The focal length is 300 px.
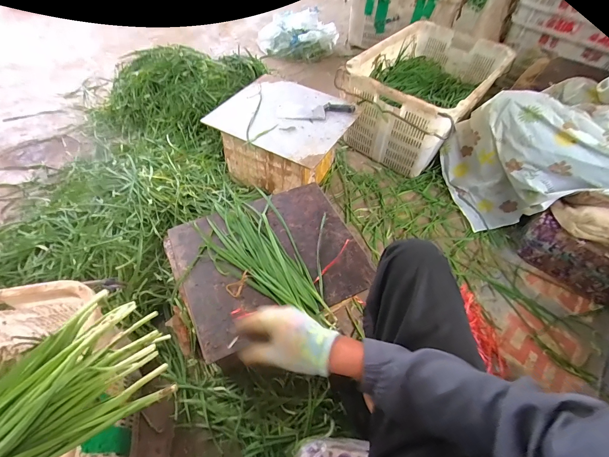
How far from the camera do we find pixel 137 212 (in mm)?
1020

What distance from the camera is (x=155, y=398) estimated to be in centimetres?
33.5

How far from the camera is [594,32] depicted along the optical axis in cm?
101.1

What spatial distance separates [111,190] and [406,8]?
170.7 centimetres

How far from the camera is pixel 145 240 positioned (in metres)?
0.98

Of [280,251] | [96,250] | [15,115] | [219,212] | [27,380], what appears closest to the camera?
[27,380]

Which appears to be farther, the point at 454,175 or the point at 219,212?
the point at 454,175

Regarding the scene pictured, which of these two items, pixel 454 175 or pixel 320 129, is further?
pixel 454 175

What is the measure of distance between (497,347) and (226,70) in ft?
5.03

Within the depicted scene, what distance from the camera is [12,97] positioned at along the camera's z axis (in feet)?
5.40

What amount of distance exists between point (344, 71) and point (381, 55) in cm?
22.9

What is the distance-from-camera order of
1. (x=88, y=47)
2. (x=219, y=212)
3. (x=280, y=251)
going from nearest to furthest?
(x=280, y=251) → (x=219, y=212) → (x=88, y=47)

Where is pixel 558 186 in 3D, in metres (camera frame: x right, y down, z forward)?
(0.763, -0.125, 0.897)

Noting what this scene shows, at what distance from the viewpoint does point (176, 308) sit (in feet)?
2.29

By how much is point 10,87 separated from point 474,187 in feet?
8.27

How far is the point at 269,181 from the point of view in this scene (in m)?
1.15

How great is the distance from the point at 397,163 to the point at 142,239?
100.7cm

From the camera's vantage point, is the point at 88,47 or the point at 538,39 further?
the point at 88,47

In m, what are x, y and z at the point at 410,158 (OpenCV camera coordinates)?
(0.423, -0.279, 1.189)

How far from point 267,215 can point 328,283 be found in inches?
10.28

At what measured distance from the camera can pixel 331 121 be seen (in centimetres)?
104.5

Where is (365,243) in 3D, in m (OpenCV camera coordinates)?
(0.228, 0.057, 1.124)

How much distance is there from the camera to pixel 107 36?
1909mm
